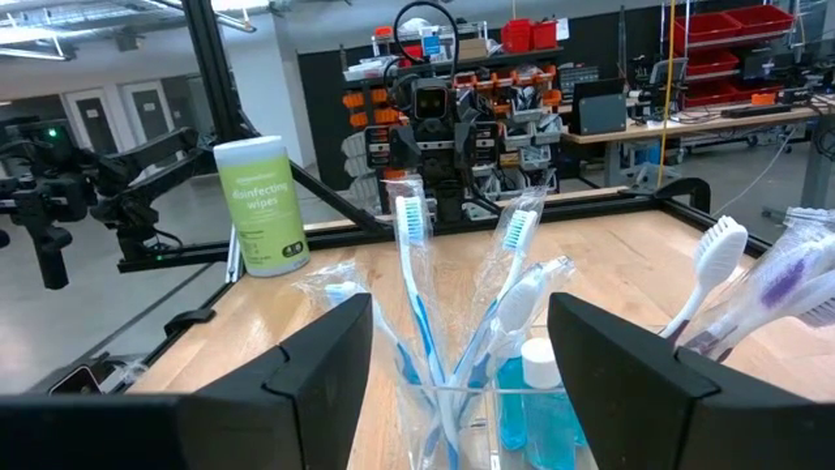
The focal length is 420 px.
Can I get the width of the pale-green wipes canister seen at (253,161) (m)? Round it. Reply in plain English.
Edge to edge, the pale-green wipes canister seen at (253,161) spans 0.10 meters.
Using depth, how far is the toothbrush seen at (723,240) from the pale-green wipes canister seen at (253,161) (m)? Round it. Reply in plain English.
A straight line from the toothbrush seen at (723,240) to the pale-green wipes canister seen at (253,161) would be 0.58 meters long.
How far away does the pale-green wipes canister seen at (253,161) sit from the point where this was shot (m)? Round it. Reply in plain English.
Relative to the camera, the pale-green wipes canister seen at (253,161) sits at a depth of 0.61 meters.
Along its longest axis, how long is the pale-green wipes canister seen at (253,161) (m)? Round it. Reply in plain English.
The physical length of the pale-green wipes canister seen at (253,161) comes to roughly 0.21 meters.
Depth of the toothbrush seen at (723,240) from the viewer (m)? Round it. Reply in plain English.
The camera is separated from the toothbrush seen at (723,240) by 0.18 meters.
